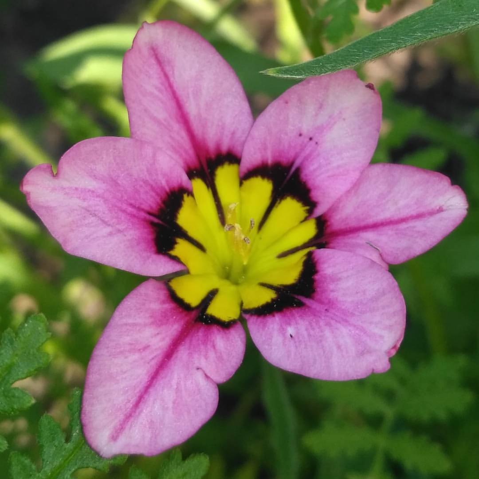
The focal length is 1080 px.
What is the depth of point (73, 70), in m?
0.212
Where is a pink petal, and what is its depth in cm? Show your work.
Pixel: (155, 374)
Edges: (100, 453), (196, 312)
Apparent size = √((196 - 100)² + (453 - 312)²) = 171 px
Physical size ≈ 2.1 cm
Depth = focal length × physical size / apparent size = 1080 × 2.1 / 171 = 13.3 cm
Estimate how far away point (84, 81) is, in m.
0.221
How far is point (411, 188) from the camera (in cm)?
14.5
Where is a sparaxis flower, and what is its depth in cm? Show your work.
Pixel: (237, 236)
Edges: (82, 407), (377, 102)
Apparent size = √((377 - 82)² + (407 - 102)²) = 424 px
Physical size ≈ 5.7 cm
Depth = focal length × physical size / apparent size = 1080 × 5.7 / 424 = 14.5 cm
